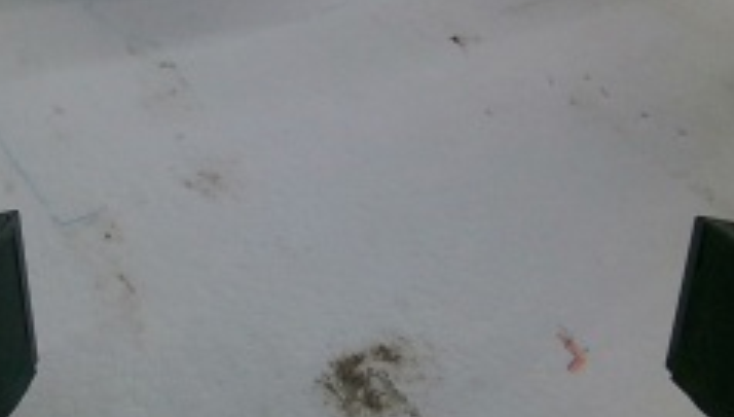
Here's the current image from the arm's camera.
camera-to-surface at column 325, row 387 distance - 15.6 cm
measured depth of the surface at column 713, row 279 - 8.4 cm
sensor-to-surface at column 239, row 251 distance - 17.6 cm
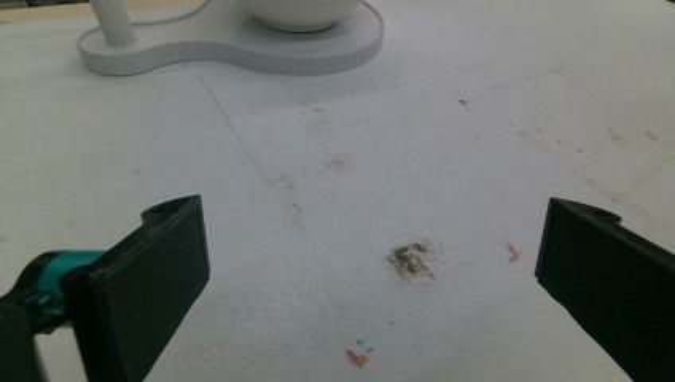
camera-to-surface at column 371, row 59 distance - 30.5 cm
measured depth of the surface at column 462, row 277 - 16.6 cm
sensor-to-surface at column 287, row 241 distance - 17.1 cm
